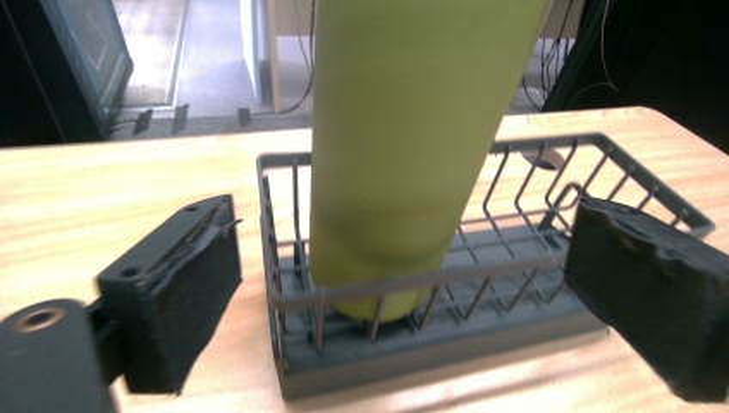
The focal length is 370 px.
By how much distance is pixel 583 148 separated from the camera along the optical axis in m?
0.436

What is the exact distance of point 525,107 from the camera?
1954 millimetres

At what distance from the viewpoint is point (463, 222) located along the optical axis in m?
0.302

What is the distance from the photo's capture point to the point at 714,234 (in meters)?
0.351

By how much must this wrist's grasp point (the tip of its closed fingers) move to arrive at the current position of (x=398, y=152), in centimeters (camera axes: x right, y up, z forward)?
(0.1, 2.5, 0.6)

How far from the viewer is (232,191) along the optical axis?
0.324 meters

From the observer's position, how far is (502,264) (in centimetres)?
16.2

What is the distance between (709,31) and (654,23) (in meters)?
0.224

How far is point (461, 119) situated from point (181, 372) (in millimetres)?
96

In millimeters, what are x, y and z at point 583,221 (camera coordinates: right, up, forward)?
(50, -3, 84)

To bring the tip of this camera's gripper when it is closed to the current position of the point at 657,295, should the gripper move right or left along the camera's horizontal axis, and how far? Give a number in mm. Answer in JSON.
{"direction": "right", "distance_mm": 45}

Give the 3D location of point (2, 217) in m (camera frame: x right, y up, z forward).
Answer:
(-0.272, -0.008, 0.279)

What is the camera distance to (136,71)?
1739 mm

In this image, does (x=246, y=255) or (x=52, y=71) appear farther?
(x=52, y=71)

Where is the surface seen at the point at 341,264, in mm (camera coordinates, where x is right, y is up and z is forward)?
(-10, -25, 161)

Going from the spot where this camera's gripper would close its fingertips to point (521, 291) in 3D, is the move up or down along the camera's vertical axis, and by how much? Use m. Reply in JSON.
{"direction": "down", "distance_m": 0.036}

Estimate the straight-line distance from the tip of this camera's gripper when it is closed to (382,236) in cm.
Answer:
3.1

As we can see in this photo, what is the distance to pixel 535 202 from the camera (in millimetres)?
353

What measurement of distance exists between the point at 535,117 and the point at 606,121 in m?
0.100

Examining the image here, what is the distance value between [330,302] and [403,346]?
0.235ft

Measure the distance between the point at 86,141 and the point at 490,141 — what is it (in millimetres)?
1486

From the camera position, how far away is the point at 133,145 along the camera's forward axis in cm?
35.5

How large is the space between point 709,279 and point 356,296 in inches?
4.24

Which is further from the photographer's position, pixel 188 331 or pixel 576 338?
pixel 576 338

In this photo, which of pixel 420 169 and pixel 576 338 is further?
pixel 576 338

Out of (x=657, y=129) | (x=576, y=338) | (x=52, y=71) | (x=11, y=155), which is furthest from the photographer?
(x=52, y=71)

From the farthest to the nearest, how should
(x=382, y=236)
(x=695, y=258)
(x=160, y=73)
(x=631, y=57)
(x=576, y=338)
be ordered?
(x=160, y=73), (x=631, y=57), (x=576, y=338), (x=382, y=236), (x=695, y=258)
